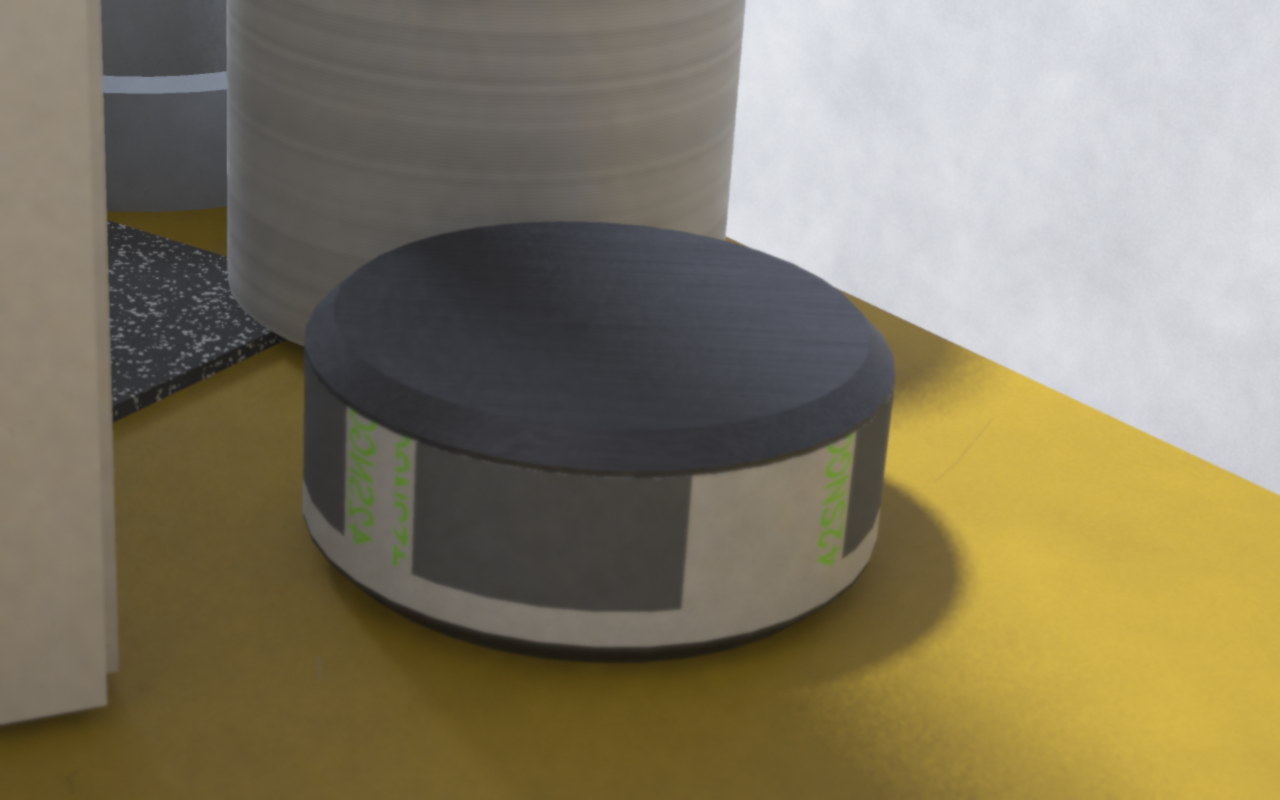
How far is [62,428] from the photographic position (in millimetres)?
288

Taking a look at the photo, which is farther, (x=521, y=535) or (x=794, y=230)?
(x=794, y=230)

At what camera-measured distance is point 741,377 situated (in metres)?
0.332

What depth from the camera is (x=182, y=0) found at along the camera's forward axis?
54.3 cm

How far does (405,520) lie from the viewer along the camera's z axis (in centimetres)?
32.4

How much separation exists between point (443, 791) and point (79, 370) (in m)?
0.068

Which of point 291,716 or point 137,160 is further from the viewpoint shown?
point 137,160

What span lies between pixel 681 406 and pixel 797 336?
31 millimetres

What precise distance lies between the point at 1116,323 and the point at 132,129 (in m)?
0.406

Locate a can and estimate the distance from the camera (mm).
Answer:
[594,439], 313 mm

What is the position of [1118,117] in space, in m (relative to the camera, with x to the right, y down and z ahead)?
(0.151, -0.089, 0.765)

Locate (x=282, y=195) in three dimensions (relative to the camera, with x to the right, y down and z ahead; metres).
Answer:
(-0.060, -0.034, 0.405)

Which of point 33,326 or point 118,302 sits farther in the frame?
point 118,302

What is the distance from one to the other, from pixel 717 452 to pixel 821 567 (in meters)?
0.029

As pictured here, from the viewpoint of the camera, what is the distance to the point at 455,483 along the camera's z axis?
31.7 cm

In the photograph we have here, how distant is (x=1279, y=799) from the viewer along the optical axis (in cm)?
30.9

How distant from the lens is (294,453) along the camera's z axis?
14.99 inches

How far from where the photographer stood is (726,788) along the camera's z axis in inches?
11.92
